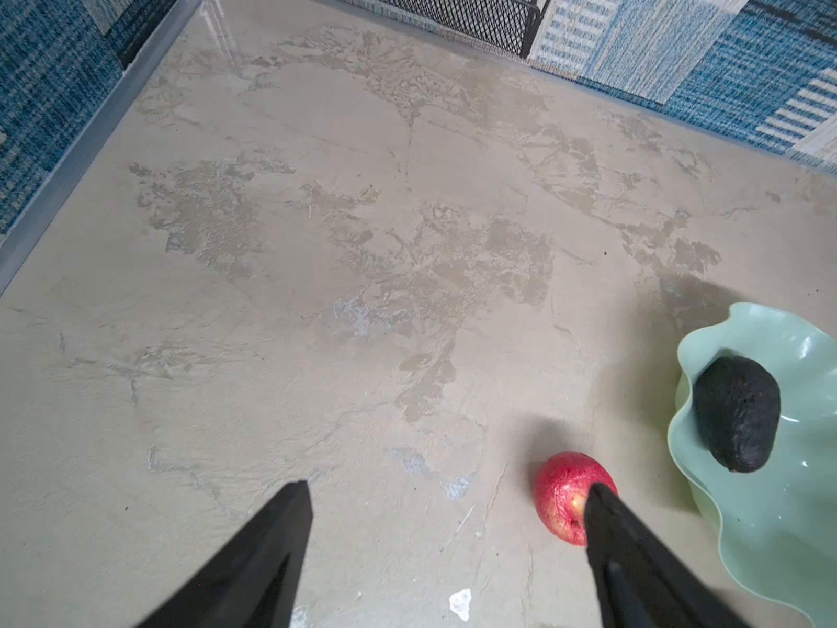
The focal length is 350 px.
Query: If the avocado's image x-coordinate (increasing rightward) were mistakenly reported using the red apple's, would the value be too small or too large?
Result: too small
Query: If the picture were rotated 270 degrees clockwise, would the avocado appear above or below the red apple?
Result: above
